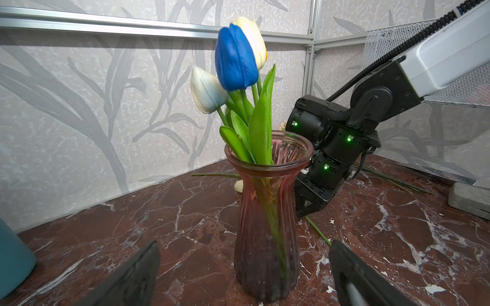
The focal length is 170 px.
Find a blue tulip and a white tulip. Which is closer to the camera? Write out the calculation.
Blue tulip: at (237, 71), depth ≈ 12.0 cm
White tulip: at (210, 94), depth ≈ 17.1 cm
Compare the depths: 12.0 < 17.1
Answer: blue tulip
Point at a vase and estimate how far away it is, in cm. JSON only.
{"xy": [266, 262], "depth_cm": 22.1}
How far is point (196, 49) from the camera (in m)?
0.53
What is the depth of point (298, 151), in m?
0.21
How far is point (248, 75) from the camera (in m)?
0.12
